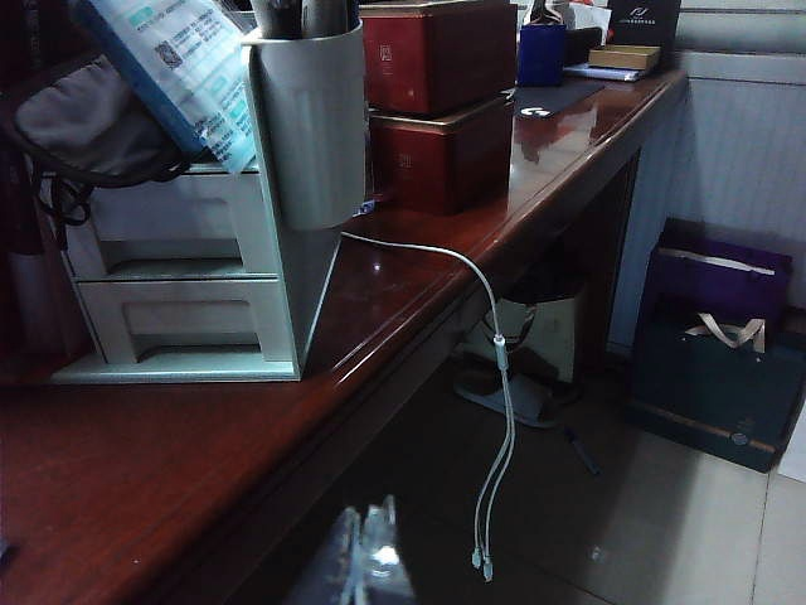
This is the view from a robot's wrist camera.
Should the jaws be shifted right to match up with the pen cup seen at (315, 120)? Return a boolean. False
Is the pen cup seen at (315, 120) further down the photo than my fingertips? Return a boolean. False
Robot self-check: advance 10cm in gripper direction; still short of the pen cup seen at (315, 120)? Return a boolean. True
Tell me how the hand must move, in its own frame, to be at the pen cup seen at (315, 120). 3.5cm left, 5.1cm up, 20.5cm forward
